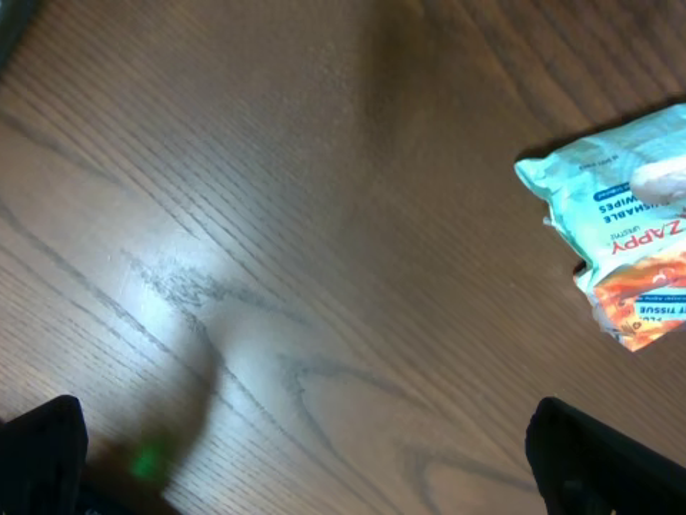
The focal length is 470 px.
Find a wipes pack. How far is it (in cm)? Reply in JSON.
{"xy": [639, 186], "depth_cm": 24.2}
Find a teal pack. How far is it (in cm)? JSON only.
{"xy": [613, 228], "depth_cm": 24.3}
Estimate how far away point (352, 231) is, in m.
0.287
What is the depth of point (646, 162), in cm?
24.4
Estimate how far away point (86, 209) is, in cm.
28.9
